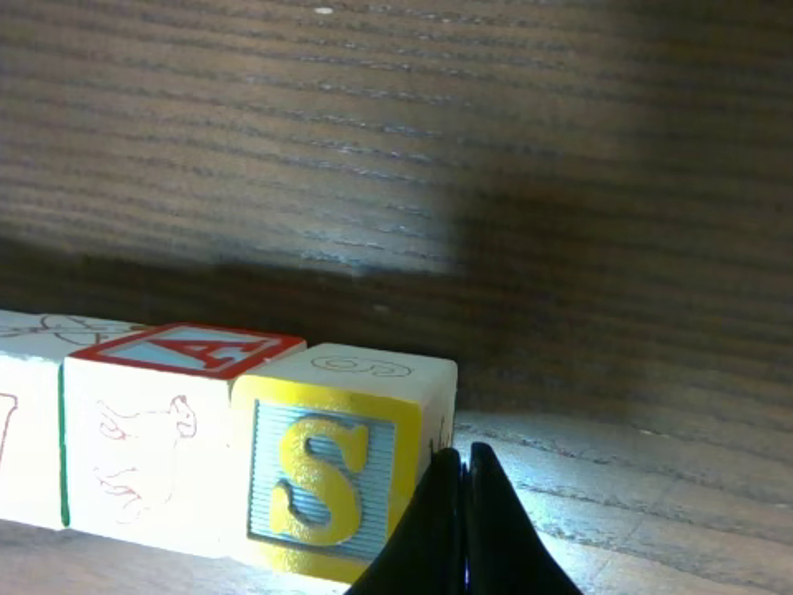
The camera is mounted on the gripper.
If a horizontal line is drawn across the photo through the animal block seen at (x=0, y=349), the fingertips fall below it.
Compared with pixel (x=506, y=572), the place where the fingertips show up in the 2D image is higher.
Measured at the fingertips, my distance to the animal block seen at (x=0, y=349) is 0.08 m.
